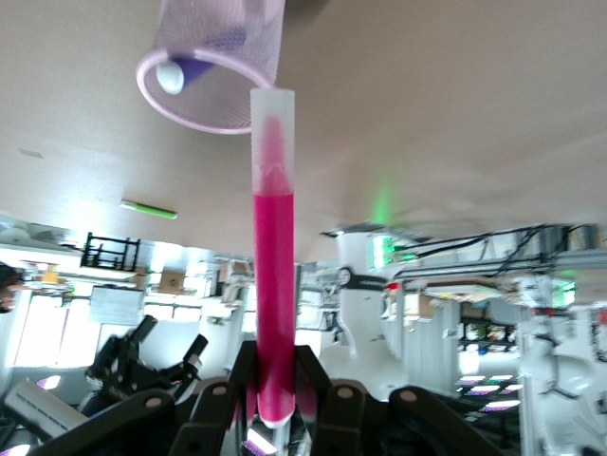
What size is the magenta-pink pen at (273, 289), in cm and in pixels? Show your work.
Physical size: about 13.0 cm
Edge pixels: (272, 89), (274, 427)
Size in the image = sqrt((274 - 272)^2 + (427 - 89)^2) = 338 px
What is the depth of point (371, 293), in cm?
90.0
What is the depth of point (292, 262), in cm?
14.0
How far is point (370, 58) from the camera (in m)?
0.323
